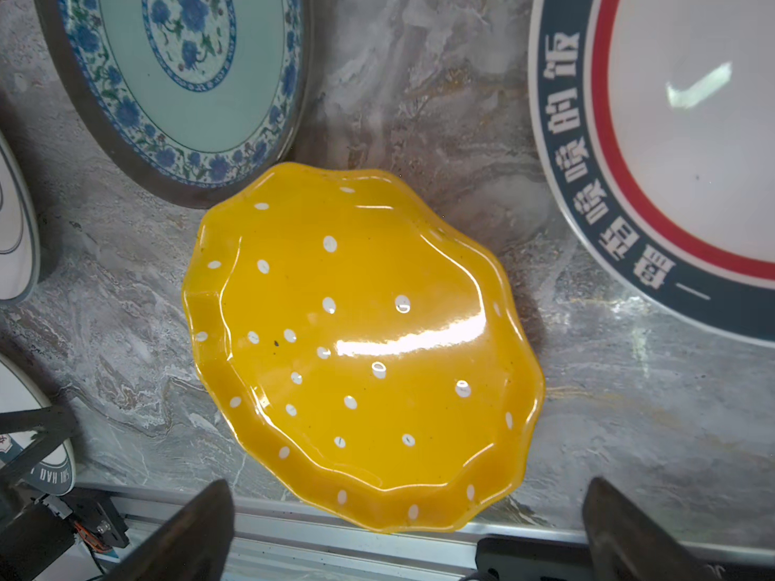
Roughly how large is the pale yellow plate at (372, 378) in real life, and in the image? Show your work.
True span ≈ 18.3 cm
Edges: (255, 182), (477, 513)
Apparent span = √((477 - 255)² + (513 - 182)²) = 399 px
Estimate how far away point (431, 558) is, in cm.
24.6
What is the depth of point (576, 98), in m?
0.119
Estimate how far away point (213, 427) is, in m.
0.277
